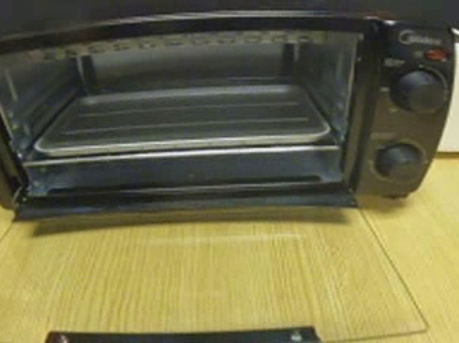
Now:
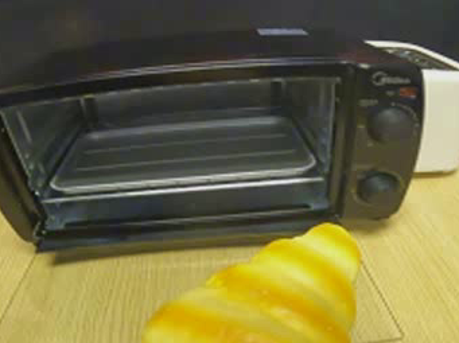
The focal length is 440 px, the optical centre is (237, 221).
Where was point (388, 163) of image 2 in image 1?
[411, 133]
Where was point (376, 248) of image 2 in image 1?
[393, 229]
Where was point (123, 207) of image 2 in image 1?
[112, 174]
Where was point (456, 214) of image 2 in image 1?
out of view
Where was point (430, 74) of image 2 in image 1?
out of view
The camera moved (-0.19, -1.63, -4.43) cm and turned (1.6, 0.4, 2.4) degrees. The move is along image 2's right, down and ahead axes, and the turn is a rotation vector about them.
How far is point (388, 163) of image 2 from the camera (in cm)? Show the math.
Match in image 1: (411, 133)
Lens distortion: too large to triangulate
Estimated depth: about 35.7 cm
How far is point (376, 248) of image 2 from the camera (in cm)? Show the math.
Match in image 1: (393, 229)
Lens distortion: too large to triangulate
Estimated depth: about 39.9 cm
